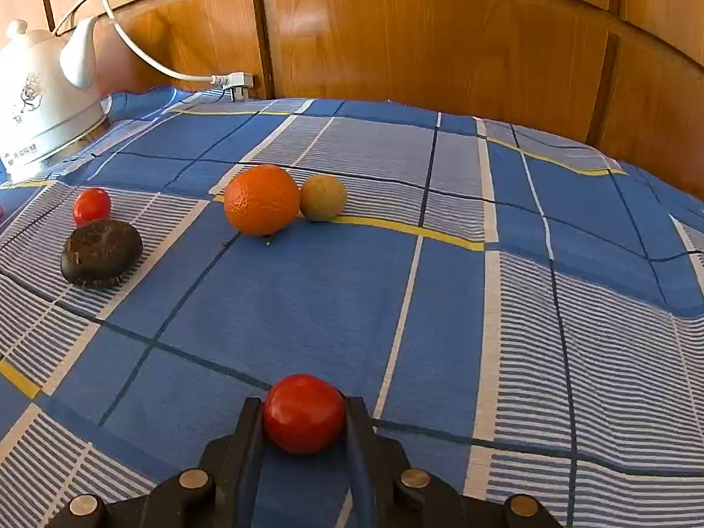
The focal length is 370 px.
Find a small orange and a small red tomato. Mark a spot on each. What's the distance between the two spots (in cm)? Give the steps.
Small orange: at (262, 197), depth ≈ 17.1 cm
Small red tomato: at (305, 416), depth ≈ 10.5 cm
Difference in the image plane ≈ 8.8 cm
Depth difference = 17.1 − 10.5 = 6.6 cm
Distance = √(difference in the image plane² + depth difference²) = √(8.8² + 6.6²) = 11.0 cm
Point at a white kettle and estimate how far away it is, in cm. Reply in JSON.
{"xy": [40, 98], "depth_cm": 26.3}
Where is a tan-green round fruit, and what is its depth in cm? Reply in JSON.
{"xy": [322, 192], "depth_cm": 18.8}
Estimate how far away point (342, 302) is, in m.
0.16
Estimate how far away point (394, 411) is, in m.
0.12
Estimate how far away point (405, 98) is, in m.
0.35
